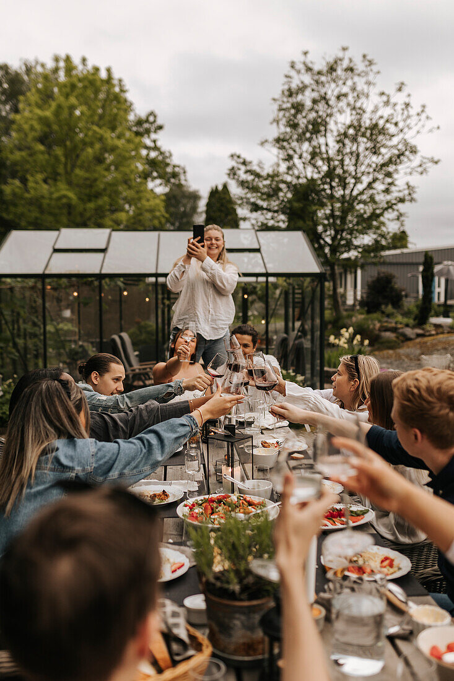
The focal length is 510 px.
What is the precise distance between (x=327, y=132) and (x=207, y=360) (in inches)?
582

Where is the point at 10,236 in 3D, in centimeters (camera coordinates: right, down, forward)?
(-367, -176, 865)

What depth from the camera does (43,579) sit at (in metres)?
0.76

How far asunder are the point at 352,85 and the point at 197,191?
51.8 feet

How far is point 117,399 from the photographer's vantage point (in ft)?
11.7

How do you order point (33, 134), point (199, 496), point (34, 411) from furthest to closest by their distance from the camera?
point (33, 134)
point (199, 496)
point (34, 411)

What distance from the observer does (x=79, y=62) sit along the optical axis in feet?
57.8

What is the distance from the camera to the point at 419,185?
56.7 feet

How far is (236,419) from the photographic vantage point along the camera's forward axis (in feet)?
11.0

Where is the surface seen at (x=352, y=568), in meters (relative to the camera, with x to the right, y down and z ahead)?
(0.37, 0.68, 1.51)

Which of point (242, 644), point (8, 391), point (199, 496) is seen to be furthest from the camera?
point (8, 391)

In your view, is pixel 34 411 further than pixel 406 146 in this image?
No

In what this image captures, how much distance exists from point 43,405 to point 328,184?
17.3 metres

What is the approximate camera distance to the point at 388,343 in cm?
1623

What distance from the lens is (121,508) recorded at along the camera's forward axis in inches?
33.8

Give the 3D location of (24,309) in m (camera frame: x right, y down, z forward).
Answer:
(-3.54, -0.55, 8.91)

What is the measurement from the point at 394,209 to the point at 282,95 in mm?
5537

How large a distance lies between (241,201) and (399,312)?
750 cm

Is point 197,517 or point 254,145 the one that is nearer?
point 197,517

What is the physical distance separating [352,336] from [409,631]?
46.6 feet

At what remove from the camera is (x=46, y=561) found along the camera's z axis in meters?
0.77

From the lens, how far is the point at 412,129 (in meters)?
17.1
